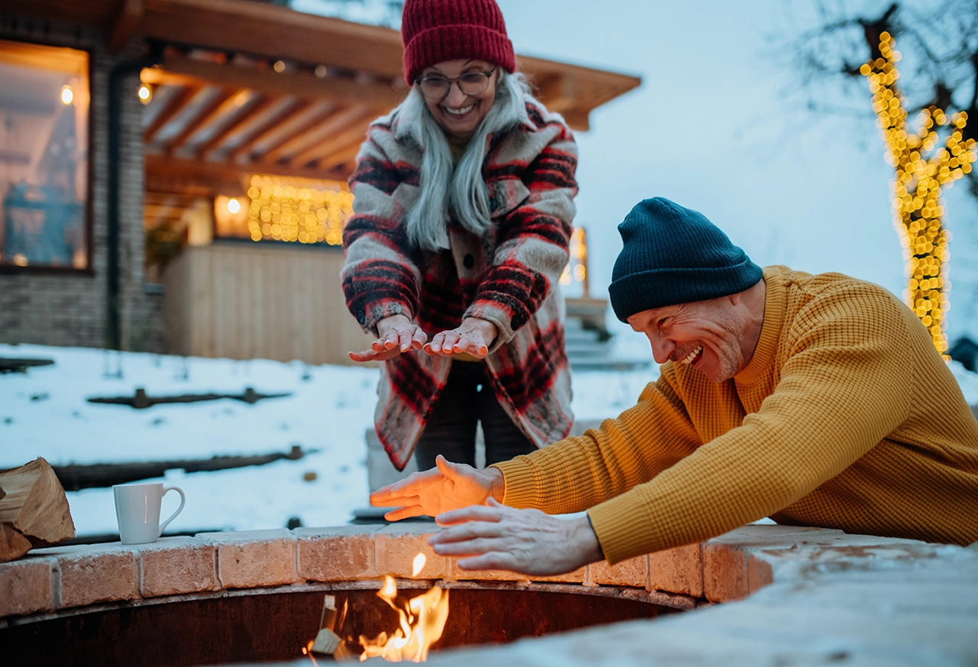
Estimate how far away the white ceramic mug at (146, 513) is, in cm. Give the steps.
Endpoints: (114, 500), (185, 500)
Actual size ≈ 15.6 cm
Size in the image = 185 - 114 = 71 px
Focal length ≈ 790 px
Distance = focal length · actual size / size in the image = 790 · 15.6 / 71 = 173.6 cm
